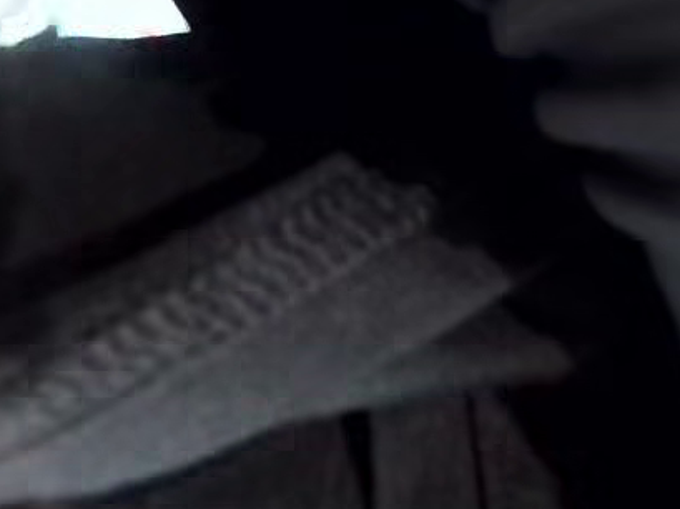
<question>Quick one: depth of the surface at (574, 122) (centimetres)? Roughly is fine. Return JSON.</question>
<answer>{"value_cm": 6}</answer>
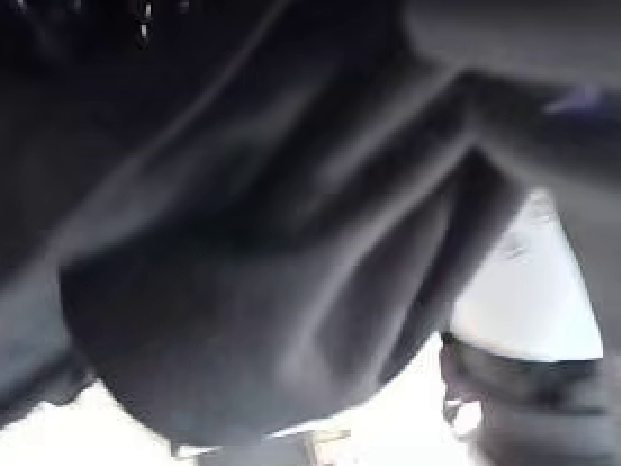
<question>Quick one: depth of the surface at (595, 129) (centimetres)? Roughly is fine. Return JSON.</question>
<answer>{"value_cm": 7}</answer>
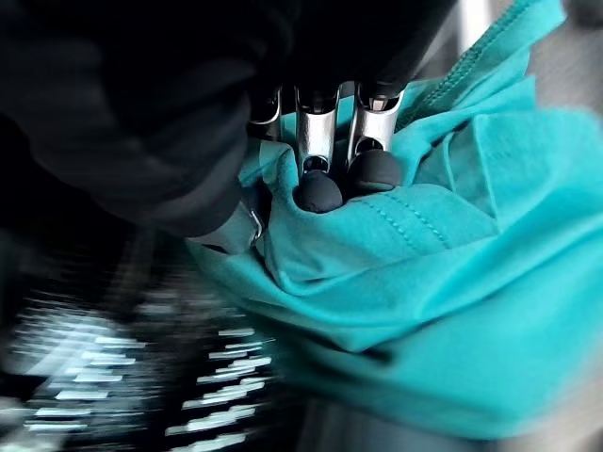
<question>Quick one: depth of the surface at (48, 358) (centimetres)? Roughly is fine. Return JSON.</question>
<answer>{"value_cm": 11}</answer>
